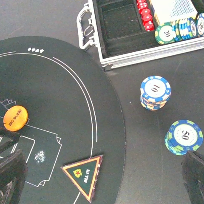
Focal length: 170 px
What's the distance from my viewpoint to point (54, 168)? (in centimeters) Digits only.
26.5
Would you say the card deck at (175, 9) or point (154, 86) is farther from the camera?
card deck at (175, 9)
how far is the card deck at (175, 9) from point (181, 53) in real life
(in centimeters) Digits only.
8.3
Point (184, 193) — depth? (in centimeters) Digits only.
22.4
